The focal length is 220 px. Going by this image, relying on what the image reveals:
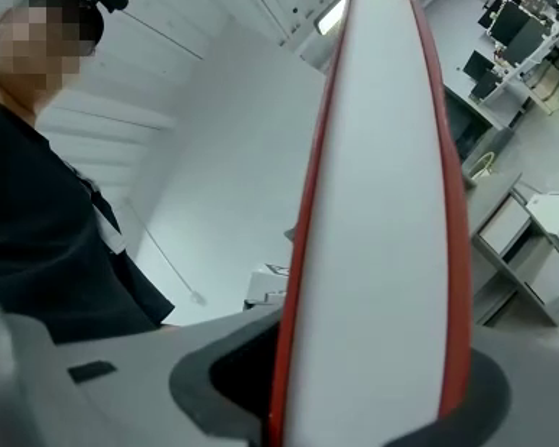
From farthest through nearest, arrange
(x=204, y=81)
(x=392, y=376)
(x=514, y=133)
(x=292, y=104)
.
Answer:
(x=514, y=133) → (x=204, y=81) → (x=292, y=104) → (x=392, y=376)

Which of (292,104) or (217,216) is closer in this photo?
(292,104)

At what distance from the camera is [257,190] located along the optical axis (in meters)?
1.497

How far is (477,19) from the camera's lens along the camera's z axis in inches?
77.62

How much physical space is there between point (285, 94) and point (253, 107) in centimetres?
25.1

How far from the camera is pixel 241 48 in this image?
4.712 ft

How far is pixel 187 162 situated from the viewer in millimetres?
1775

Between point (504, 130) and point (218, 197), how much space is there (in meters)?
4.437

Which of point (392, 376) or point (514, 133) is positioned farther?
point (514, 133)

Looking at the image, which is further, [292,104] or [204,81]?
[204,81]

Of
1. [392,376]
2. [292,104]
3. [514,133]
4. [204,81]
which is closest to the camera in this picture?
[392,376]

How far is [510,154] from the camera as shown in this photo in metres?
1.993

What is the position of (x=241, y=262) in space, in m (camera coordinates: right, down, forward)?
(-0.278, 0.285, 1.645)

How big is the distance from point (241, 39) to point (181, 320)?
2.536m

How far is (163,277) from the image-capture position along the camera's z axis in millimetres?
2118

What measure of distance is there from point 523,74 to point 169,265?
15.120 ft

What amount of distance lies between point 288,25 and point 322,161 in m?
2.718

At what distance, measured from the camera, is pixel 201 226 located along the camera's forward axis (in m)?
1.781

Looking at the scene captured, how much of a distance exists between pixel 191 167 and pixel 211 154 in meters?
0.237

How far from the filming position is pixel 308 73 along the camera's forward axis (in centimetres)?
123.2

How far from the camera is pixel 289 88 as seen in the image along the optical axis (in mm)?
1302

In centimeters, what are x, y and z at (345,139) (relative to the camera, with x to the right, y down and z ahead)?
(2.2, -2.9, 7.0)

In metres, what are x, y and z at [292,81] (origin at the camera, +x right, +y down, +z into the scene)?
(0.047, -0.935, 1.287)
